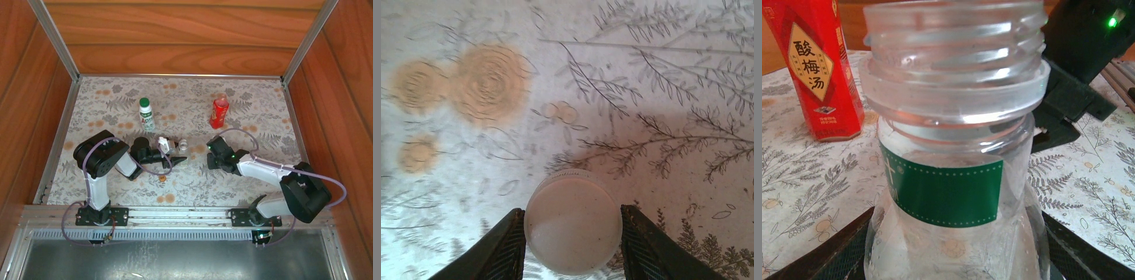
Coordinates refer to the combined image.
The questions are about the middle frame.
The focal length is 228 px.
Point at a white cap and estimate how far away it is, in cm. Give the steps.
Position in the image: (573, 230)
Endpoints: (538, 185), (605, 262)
Apparent size = sqrt((605 - 538)^2 + (262 - 185)^2) = 102 px
Physical size: about 3.9 cm
Depth = focal length * physical size / apparent size = 228 * 3.9 / 102 = 8.7 cm
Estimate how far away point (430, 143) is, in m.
0.124
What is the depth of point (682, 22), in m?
0.117
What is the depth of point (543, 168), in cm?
11.9
